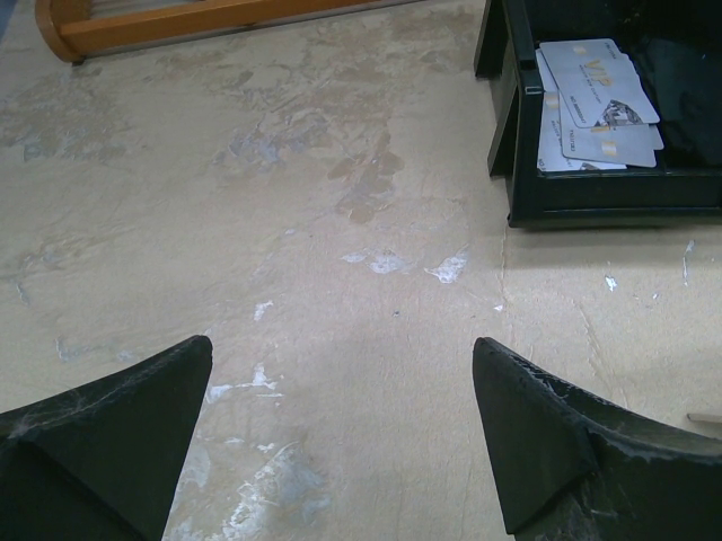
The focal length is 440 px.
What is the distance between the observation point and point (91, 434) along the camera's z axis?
0.269ft

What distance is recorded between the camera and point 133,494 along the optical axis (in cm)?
9.8

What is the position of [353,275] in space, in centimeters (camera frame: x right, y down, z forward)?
(-0.7, 0.1, 25.0)

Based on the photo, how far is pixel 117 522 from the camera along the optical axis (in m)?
0.092

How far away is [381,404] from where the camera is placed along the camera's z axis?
0.217 meters

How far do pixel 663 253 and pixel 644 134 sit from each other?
77 mm

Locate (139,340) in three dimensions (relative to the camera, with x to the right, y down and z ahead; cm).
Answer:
(-12.5, 3.6, 23.9)

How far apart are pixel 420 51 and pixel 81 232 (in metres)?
0.269

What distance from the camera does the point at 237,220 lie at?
0.271m

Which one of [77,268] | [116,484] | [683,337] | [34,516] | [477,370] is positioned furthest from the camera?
[77,268]

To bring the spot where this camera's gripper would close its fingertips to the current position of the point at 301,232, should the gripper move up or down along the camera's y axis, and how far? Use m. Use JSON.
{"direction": "up", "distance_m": 0.050}

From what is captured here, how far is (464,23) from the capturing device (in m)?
0.345

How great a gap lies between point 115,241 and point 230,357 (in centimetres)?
11.1

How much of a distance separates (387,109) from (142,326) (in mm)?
210

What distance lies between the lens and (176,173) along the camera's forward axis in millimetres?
291

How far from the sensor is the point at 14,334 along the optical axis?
9.64 inches

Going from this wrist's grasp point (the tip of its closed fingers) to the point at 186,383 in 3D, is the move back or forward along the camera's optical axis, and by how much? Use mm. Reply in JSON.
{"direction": "back", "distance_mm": 22}

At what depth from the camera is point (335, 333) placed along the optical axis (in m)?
0.235

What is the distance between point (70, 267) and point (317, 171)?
161 millimetres

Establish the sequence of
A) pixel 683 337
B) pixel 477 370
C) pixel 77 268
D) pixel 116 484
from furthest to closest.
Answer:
pixel 77 268 → pixel 683 337 → pixel 477 370 → pixel 116 484

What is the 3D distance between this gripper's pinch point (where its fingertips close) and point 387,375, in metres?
0.082

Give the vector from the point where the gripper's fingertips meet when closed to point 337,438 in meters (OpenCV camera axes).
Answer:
(-0.006, 0.054, 0.062)

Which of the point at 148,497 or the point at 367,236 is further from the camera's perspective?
the point at 367,236

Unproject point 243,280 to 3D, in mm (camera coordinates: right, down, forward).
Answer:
(-71, 3, 252)

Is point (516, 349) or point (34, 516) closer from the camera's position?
point (34, 516)

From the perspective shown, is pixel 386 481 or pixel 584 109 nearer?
pixel 386 481

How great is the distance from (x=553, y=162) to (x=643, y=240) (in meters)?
0.068
